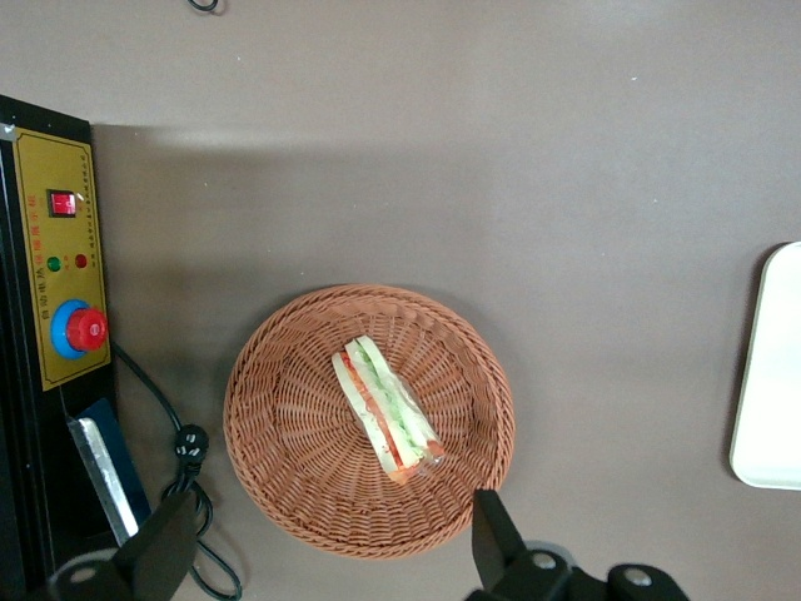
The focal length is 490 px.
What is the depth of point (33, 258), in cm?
40.6
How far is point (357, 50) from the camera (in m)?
0.482
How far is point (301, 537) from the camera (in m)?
0.506
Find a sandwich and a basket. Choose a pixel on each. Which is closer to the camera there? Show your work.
Sandwich: at (386, 407), depth ≈ 43.8 cm
Basket: at (283, 483), depth ≈ 52.5 cm
Compare the depths: 43.8 < 52.5
Closer: sandwich
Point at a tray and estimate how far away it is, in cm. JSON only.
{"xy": [765, 376], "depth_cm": 50.4}
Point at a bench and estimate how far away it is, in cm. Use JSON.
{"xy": [502, 152], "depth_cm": 48.9}
